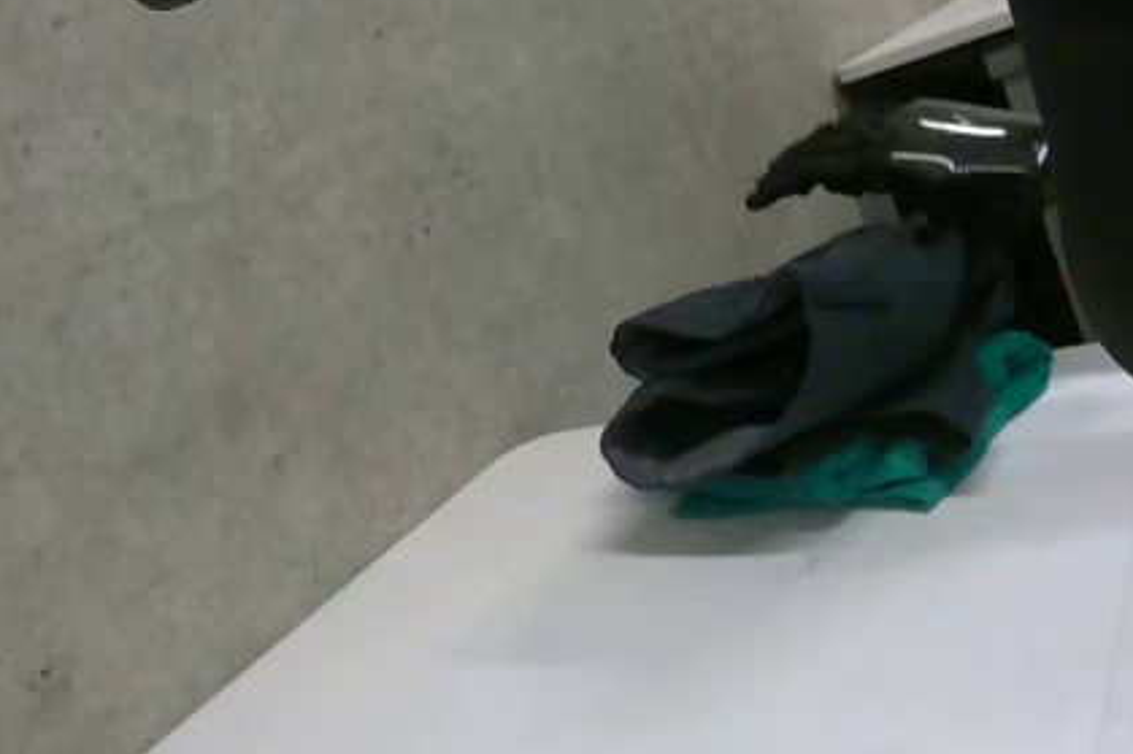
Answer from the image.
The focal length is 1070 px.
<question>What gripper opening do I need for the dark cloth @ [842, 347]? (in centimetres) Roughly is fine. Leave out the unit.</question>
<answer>11</answer>
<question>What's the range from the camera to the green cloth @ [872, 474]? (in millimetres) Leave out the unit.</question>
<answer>562</answer>
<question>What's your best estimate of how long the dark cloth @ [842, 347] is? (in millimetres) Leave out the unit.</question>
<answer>208</answer>
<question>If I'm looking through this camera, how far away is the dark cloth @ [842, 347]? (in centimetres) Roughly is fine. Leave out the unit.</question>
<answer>54</answer>
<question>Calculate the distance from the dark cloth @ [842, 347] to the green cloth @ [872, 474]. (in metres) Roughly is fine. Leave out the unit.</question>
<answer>0.08</answer>
